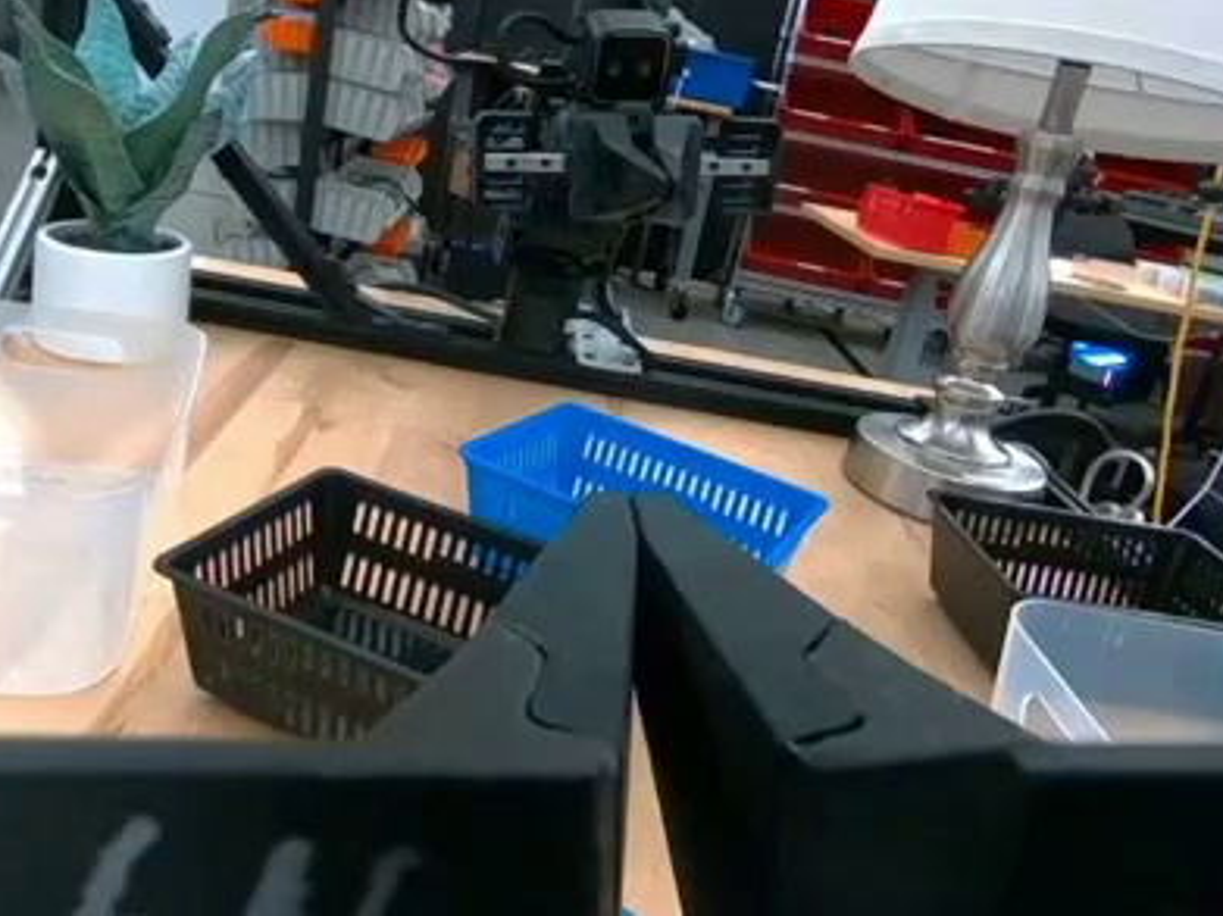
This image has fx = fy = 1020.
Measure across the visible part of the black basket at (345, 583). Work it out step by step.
Actual size ~ 12.2 cm
Opposite edges: (195, 680), (481, 525)
Apparent size = sqrt((481 - 195)**2 + (680 - 525)**2) = 325 px
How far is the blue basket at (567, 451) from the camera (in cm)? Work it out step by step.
Actual size ~ 17.7 cm
Opposite edges: (463, 459), (822, 506)
Apparent size = sqrt((822 - 463)**2 + (506 - 459)**2) = 362 px
Depth = focal length * actual size / apparent size = 1020 * 17.7 / 362 = 49.9 cm
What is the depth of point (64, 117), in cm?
58.2
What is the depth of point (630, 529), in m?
0.092
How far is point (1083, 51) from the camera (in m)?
0.497
